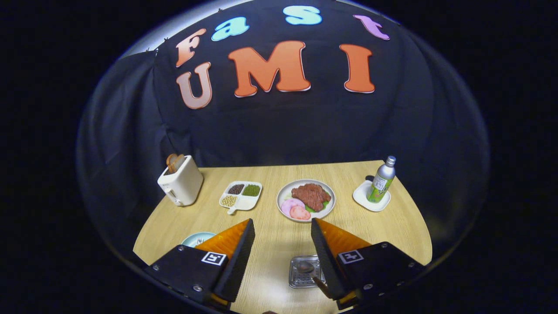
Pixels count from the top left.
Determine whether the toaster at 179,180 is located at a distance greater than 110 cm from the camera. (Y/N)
N

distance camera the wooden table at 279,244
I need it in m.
0.343 m.

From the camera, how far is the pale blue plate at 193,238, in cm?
Estimated at 33.2 cm.

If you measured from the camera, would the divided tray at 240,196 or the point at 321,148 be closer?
The divided tray at 240,196 is closest.

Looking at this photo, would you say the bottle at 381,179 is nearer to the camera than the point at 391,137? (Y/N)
Y

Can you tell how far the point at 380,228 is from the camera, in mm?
It's 318 mm away.

